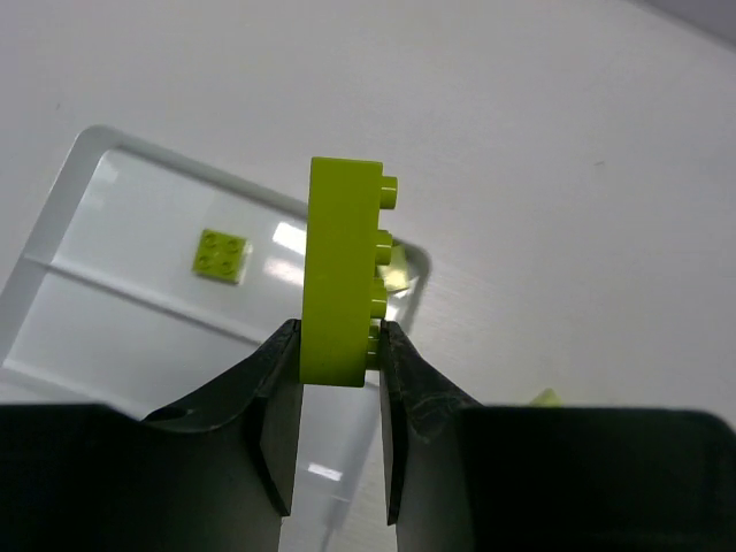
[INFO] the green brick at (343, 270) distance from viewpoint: 0.123 m
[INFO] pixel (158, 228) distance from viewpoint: 0.338 m
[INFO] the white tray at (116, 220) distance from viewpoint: 0.335 m
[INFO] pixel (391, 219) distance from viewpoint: 0.362 m
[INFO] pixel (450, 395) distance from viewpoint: 0.085 m
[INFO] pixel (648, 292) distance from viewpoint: 0.384 m
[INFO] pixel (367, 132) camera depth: 0.368 m
